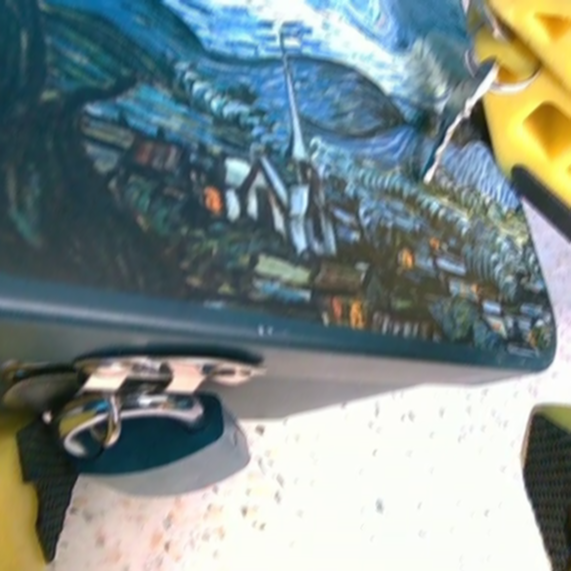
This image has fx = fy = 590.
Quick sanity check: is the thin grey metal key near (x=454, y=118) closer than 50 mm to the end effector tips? nope
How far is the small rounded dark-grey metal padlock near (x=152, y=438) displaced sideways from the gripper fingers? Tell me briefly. Best guess: 22 mm left.
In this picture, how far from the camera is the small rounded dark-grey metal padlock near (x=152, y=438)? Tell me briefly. Depth: 87 mm.
